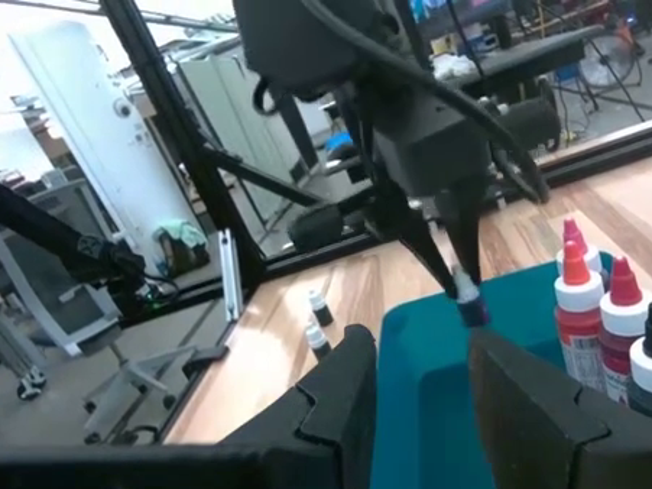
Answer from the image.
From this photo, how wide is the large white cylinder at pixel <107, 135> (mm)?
It measures about 669 mm.
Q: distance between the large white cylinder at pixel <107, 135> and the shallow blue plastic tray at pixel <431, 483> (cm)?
About 432.0 cm, straight-line.
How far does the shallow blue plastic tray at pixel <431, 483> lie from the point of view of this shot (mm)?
Around 313 mm.
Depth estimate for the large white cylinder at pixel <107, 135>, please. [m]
Estimated at 3.806 m.
